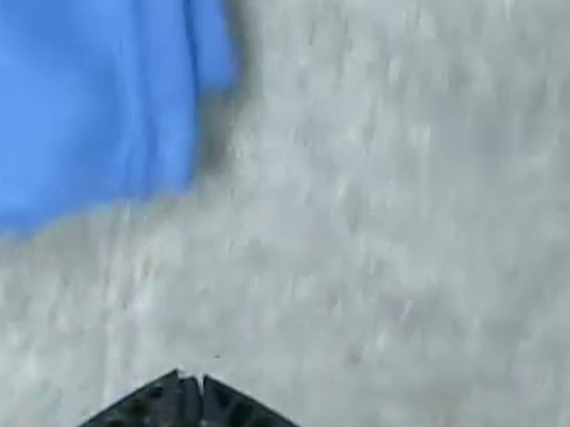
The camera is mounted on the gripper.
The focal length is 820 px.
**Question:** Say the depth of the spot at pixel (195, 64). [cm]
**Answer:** 22.0 cm.

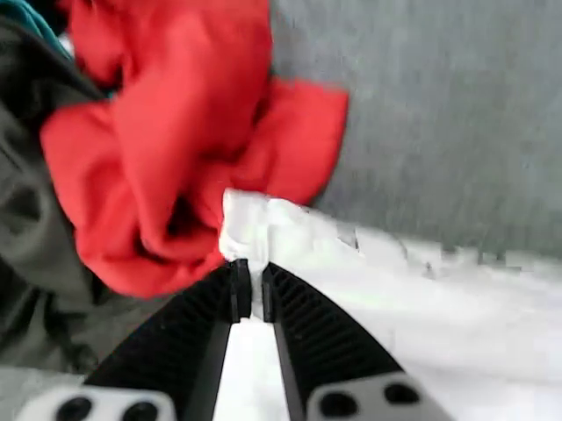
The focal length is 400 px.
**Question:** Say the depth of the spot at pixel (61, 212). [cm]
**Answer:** 19.1 cm.

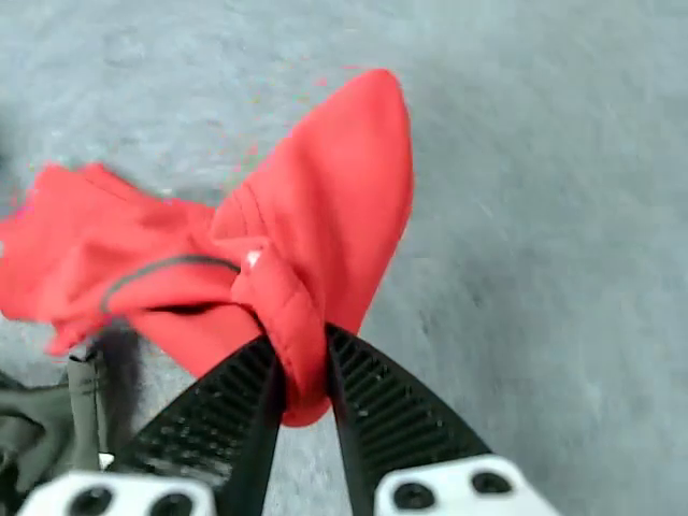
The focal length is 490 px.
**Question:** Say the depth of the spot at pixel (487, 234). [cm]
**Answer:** 31.6 cm.

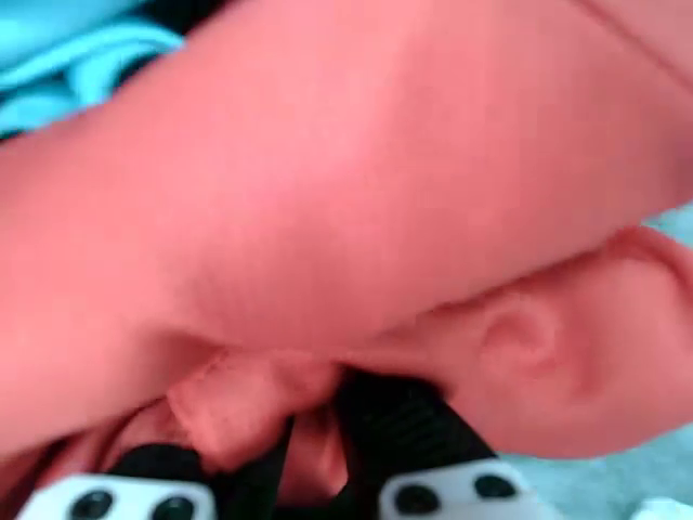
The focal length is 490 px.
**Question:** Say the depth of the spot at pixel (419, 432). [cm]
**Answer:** 8.8 cm.

